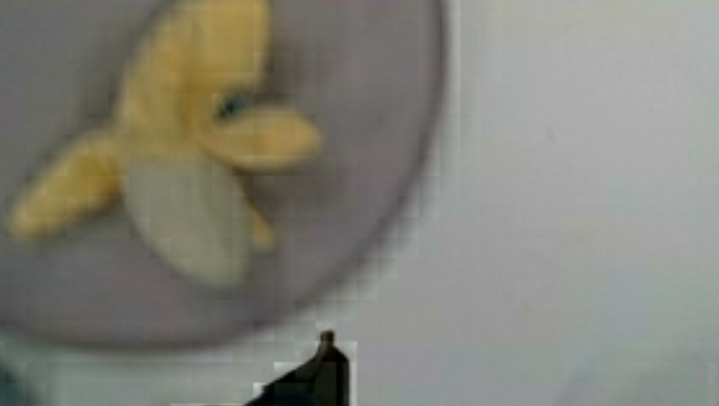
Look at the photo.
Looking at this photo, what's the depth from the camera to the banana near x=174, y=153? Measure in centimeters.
29.6 cm from the camera.
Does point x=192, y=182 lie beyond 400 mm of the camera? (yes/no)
No
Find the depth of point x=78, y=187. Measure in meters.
Roughly 0.317 m from the viewpoint.
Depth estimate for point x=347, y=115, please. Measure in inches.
That's 13.0 in.
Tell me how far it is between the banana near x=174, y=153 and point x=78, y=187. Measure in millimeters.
My estimate is 48 mm.
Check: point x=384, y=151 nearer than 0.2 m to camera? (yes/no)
No
